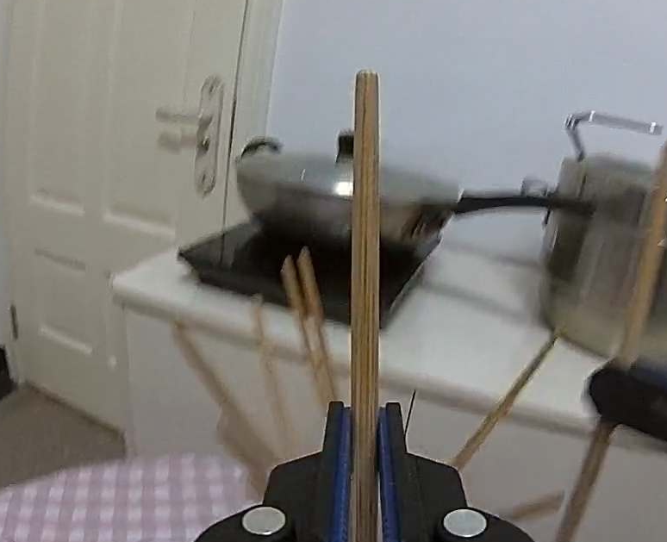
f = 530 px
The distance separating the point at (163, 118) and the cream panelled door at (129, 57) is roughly 18.9 centimetres.
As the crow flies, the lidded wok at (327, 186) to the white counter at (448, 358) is 25.5 centimetres.
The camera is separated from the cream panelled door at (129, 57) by 111.6 centimetres.
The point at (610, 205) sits 56.7 centimetres from the camera.
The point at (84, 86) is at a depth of 118.7 centimetres.
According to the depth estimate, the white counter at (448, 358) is 56.7 centimetres from the camera.
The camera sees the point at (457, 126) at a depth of 91.8 centimetres.
